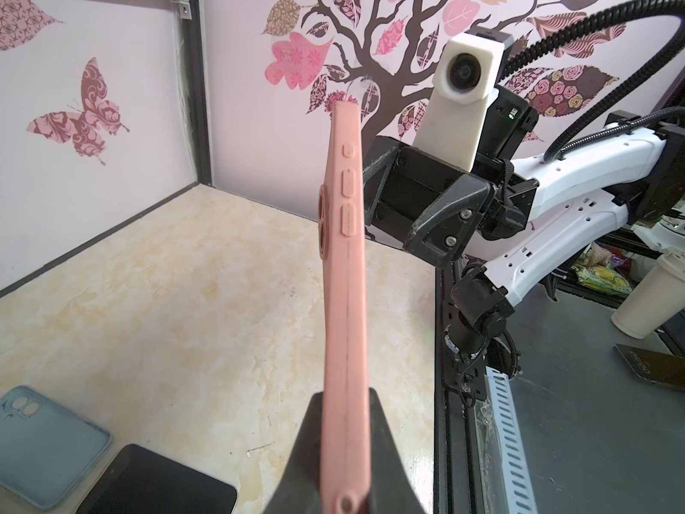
is the spot at (x=576, y=185) more distant from the lens than the spot at (x=621, y=241)
No.
How far is the spot at (x=621, y=241) located from the spot at (x=171, y=357), in metres?
1.423 metres.
What is the depth value of the spot at (x=669, y=243), in metres?
1.020 metres.
What is the distance between the camera and the spot at (x=583, y=440), in metres?
0.461 metres.
